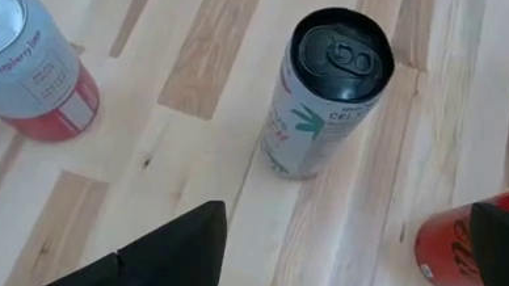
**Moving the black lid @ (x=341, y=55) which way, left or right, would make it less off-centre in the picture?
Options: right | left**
left

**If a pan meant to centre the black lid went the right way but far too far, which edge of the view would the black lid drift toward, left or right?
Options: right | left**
left

